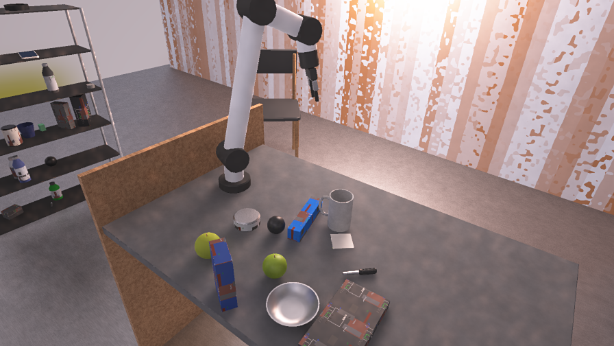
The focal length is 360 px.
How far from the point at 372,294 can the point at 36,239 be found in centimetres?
212.0

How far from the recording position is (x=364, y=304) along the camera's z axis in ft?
2.862

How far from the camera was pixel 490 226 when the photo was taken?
2297mm

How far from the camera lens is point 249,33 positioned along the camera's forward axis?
3.582 ft

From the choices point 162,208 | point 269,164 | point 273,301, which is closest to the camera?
point 273,301

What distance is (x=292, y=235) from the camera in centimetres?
108.6

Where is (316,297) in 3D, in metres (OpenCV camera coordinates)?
(0.023, 0.309, 0.884)

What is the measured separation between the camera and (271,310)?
85.7 cm

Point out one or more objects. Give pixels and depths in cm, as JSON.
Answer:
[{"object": "box", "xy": [303, 220], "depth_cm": 111.7}, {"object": "screwdriver", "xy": [362, 272], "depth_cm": 97.4}, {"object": "can", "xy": [247, 220], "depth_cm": 112.0}]

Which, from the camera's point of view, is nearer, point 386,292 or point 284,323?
point 284,323

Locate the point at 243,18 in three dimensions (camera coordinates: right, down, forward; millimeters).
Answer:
(-194, -474, 1092)

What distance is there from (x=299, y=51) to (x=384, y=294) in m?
0.854

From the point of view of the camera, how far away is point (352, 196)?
1111 millimetres

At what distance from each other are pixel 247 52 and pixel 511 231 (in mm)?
2025

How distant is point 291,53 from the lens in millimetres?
2737

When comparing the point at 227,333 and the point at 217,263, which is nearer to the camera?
the point at 217,263

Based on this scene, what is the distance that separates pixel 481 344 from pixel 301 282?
448 millimetres

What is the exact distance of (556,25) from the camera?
7.376 feet
